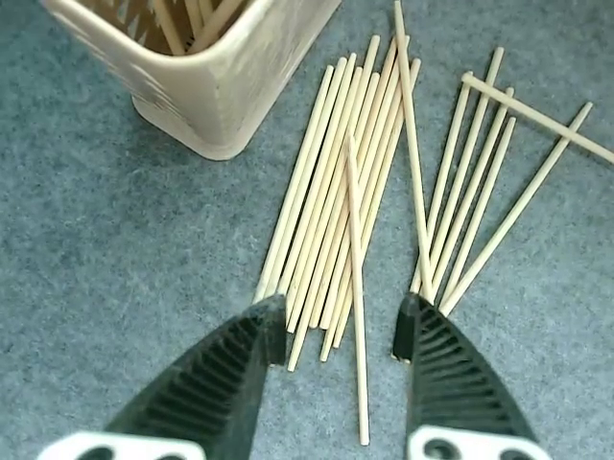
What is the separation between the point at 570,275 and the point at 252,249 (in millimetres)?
215

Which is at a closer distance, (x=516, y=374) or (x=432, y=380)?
(x=432, y=380)

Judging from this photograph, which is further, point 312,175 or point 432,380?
point 312,175

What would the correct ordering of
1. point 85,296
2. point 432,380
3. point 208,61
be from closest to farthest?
point 432,380 < point 208,61 < point 85,296

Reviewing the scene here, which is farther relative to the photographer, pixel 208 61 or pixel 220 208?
pixel 220 208

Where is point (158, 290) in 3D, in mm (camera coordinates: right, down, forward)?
(-95, 37, 263)

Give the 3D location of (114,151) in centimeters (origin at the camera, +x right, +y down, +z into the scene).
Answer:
(-12.2, -4.8, 26.3)

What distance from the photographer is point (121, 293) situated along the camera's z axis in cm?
26.0

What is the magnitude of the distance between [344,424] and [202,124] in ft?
0.66

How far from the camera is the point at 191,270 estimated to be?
26.6 cm

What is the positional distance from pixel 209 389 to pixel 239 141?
19.2 cm

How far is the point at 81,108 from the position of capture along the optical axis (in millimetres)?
262

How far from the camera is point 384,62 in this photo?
0.28 meters

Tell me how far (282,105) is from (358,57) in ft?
0.19

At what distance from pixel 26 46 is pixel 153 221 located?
13.0cm

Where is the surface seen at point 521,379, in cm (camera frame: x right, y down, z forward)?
(13.7, 10.0, 29.0)

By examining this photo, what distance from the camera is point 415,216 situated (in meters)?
0.28

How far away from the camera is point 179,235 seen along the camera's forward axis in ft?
0.87

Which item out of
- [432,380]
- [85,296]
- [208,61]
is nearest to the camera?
[432,380]

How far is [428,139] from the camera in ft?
0.93

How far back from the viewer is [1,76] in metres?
0.26

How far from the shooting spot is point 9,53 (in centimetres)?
25.7

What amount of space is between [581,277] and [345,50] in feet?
0.72
